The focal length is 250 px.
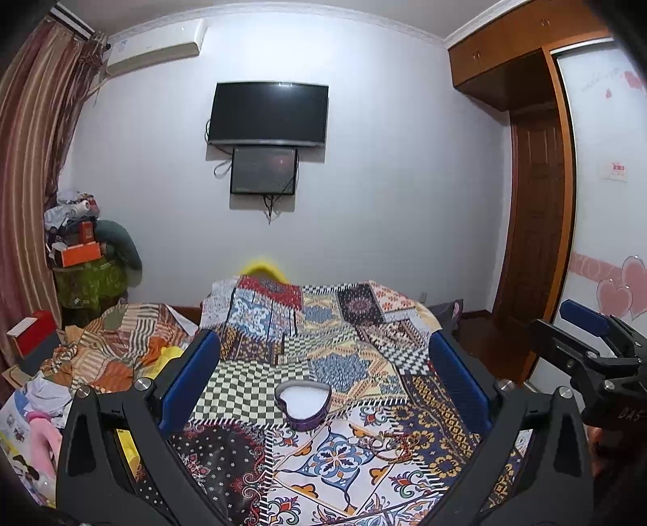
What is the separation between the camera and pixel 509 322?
169.9 centimetres

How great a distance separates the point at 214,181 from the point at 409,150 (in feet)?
4.375

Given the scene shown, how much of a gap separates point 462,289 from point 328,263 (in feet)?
4.090

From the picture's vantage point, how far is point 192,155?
1331 mm

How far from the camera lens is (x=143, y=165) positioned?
126.6 cm

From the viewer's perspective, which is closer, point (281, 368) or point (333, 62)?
point (281, 368)

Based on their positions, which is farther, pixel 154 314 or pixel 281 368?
pixel 154 314

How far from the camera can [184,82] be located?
3.860 ft

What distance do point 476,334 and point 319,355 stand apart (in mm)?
1852

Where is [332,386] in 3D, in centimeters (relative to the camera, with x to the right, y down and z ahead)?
(1.6, 24.4, 44.2)

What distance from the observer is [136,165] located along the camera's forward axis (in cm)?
125.2

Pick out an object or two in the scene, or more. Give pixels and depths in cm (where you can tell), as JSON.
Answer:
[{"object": "air conditioner", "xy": [154, 51]}, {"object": "smaller screen", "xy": [264, 170], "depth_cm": 138.1}, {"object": "wooden wardrobe", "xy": [526, 162], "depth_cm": 148.2}, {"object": "wall-mounted television", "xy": [268, 113], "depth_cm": 129.6}, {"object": "patchwork quilt", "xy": [324, 336]}]

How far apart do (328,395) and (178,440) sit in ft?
0.916

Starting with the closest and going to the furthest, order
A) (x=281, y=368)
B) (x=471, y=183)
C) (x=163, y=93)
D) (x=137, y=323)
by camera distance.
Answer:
(x=281, y=368), (x=137, y=323), (x=163, y=93), (x=471, y=183)

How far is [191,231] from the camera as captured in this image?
1445mm

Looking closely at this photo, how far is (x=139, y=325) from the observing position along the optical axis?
825 millimetres

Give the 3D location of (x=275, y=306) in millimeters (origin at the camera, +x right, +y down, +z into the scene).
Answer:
(-164, 152, 806)

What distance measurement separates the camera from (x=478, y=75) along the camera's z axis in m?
1.167
